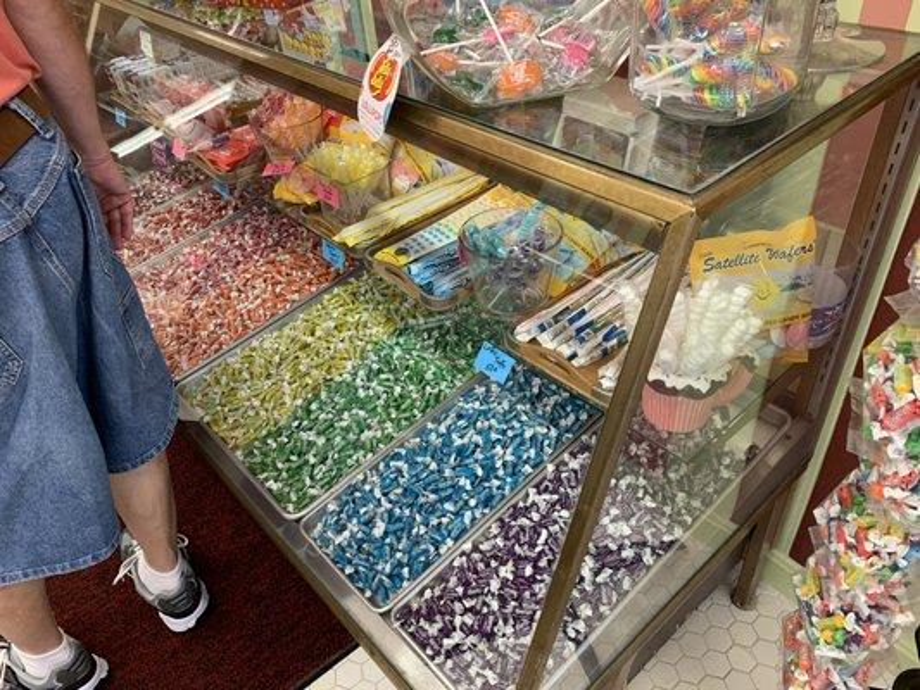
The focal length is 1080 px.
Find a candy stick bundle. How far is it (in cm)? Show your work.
Location: (589, 316)
Endpoints: (544, 347), (653, 266)
Span in pixels = sqrt((653 - 544)^2 + (347 - 266)^2) = 136 px
True span: about 20.4 cm
Depth = focal length * true span / span in pixels = 1080 * 20.4 / 136 = 162.0 cm
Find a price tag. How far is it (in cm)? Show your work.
Location: (380, 87)
Endpoints: (368, 135), (394, 35)
Span in pixels = sqrt((394 - 368)^2 + (135 - 35)^2) = 103 px
True span: about 13.1 cm
Depth = focal length * true span / span in pixels = 1080 * 13.1 / 103 = 137.4 cm
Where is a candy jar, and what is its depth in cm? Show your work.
Location: (511, 257)
Endpoints: (503, 316), (516, 209)
Span in pixels = sqrt((516 - 503)^2 + (316 - 209)^2) = 108 px
True span: about 17.9 cm
Depth = focal length * true span / span in pixels = 1080 * 17.9 / 108 = 179.0 cm
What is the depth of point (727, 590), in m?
2.135
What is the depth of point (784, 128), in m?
1.260
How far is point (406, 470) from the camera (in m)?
2.001
